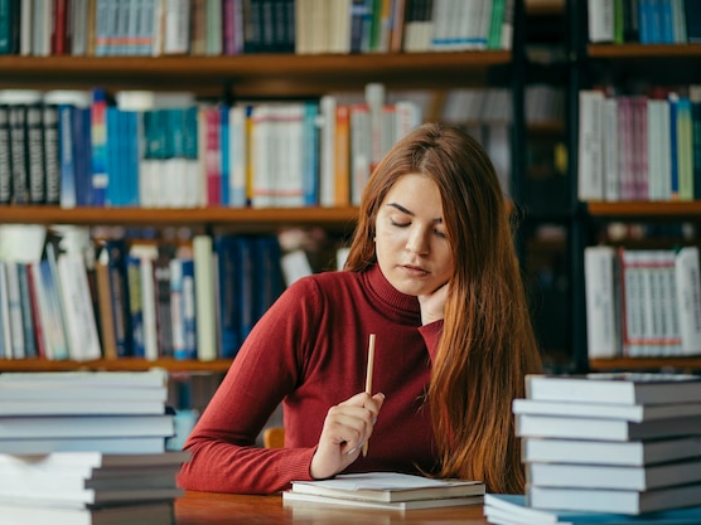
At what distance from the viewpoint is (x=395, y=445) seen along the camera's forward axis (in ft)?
5.99

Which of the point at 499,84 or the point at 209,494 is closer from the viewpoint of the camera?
the point at 209,494

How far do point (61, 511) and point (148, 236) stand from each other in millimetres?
2108

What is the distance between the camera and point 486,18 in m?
2.71

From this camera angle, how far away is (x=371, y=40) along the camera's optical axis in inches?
107

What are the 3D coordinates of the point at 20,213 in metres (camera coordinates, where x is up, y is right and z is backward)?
(0.12, -0.81, -2.70)

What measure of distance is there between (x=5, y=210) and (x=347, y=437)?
1.55 m

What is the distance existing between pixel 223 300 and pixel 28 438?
1615mm

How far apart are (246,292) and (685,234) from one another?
1.43 m

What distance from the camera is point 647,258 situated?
8.82ft

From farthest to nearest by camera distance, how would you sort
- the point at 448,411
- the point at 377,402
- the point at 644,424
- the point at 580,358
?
the point at 580,358 > the point at 448,411 > the point at 377,402 > the point at 644,424

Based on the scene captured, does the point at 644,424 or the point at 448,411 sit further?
the point at 448,411

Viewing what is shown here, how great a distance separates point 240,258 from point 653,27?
1.18m

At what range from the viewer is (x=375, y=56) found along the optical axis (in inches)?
106

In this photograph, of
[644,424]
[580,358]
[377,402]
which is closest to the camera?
[644,424]

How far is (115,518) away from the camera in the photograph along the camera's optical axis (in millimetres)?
1122

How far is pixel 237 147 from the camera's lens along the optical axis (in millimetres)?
2712

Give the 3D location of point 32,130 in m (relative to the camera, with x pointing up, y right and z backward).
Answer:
(0.33, -0.79, -2.71)

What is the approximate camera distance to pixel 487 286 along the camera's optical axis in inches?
71.1

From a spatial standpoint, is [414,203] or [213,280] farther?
[213,280]

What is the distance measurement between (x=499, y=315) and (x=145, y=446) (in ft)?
2.66

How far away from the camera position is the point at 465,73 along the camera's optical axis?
9.21 feet

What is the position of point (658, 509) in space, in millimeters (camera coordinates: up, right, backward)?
(-252, 315, -1122)
